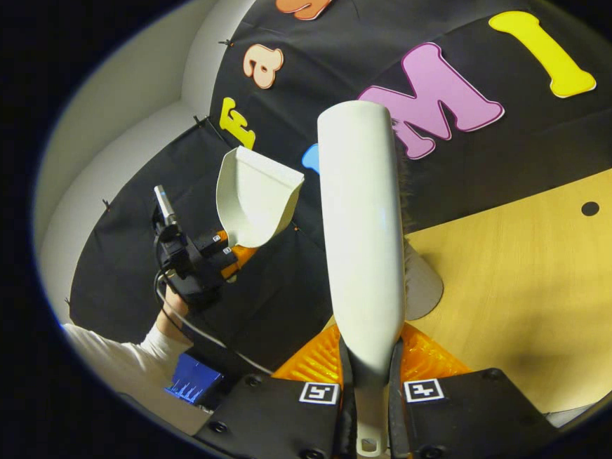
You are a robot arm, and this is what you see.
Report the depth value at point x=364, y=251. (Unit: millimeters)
Approximately 87 millimeters.
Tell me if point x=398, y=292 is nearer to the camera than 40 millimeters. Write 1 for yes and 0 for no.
0
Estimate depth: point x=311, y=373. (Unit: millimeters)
About 78 millimeters from the camera.
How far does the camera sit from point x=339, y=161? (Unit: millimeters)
About 89 millimeters.
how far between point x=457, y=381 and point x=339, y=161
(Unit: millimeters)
Around 105 millimeters.
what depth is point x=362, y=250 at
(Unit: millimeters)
87 millimeters.
